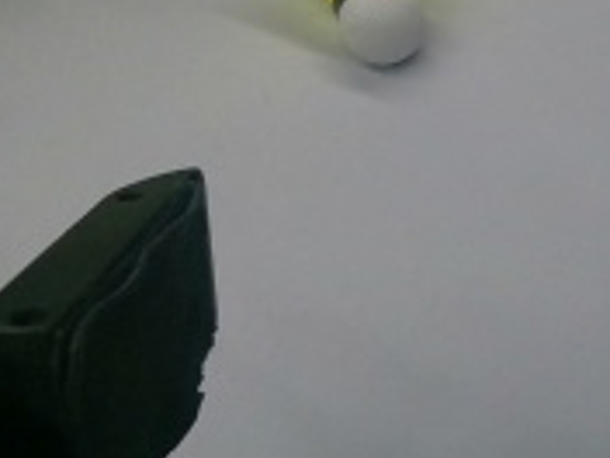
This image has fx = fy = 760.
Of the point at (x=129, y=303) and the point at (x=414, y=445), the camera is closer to the point at (x=129, y=303).
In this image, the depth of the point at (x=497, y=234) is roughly 18.3 centimetres.
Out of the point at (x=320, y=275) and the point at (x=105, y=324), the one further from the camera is the point at (x=320, y=275).
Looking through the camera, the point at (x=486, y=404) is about 15.5 centimetres away.
